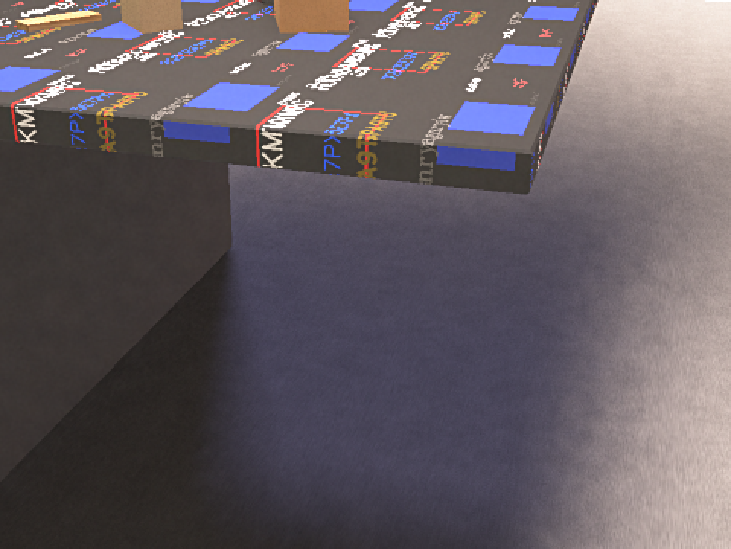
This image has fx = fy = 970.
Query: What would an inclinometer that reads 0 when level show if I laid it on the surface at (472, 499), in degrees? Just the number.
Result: 0
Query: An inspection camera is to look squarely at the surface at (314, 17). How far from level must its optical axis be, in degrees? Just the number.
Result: 0
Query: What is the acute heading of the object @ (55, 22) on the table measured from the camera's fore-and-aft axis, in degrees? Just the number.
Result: 46
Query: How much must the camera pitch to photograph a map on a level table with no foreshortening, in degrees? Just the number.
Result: 64
